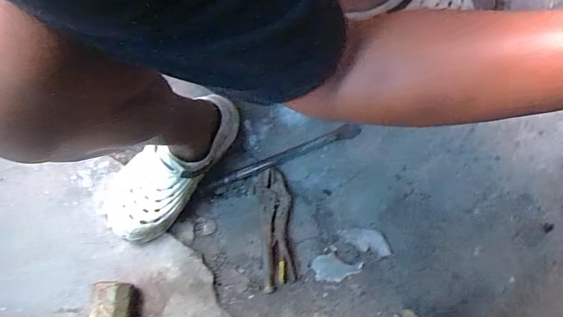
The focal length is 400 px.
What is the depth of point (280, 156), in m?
0.76
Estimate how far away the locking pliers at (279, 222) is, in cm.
73.9
